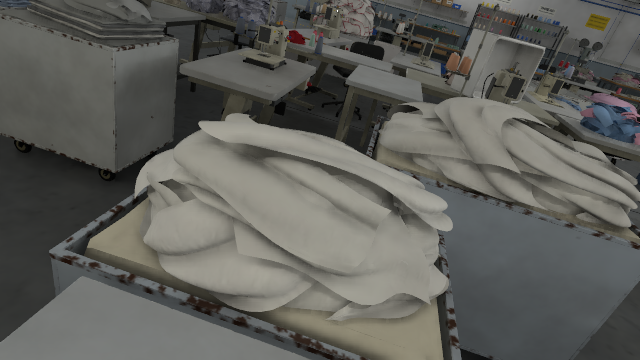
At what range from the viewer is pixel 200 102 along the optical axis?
369.3cm

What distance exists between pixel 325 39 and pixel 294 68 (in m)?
1.859

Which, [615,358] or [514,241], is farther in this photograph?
[615,358]

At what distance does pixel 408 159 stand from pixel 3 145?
242.0cm

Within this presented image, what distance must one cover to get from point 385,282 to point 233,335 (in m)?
0.302

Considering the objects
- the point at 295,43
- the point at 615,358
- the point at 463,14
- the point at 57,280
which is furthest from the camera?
the point at 463,14

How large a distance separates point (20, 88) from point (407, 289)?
2241 mm

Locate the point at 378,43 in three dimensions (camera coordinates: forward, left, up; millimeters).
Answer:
(5332, -834, 1946)

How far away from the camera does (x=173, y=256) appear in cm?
73.4

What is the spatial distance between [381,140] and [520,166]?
48.6 centimetres

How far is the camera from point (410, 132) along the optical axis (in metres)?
1.345

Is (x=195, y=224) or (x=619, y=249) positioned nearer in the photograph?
(x=195, y=224)

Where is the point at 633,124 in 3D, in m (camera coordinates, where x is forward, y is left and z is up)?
(2.934, -2.459, 0.435)

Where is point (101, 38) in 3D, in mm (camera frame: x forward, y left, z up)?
(1829, 1068, 692)

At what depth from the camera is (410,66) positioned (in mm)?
3869

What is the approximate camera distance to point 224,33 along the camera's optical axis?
286.88 inches

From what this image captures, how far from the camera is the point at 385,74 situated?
311.2 cm

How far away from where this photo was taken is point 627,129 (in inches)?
113.67

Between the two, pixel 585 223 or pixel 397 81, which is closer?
pixel 585 223

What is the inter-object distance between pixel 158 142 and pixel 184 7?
2.052 metres

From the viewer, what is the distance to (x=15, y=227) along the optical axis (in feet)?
5.655

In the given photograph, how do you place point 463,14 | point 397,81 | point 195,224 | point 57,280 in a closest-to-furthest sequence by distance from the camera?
point 195,224
point 57,280
point 397,81
point 463,14

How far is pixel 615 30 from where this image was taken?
1088.8cm
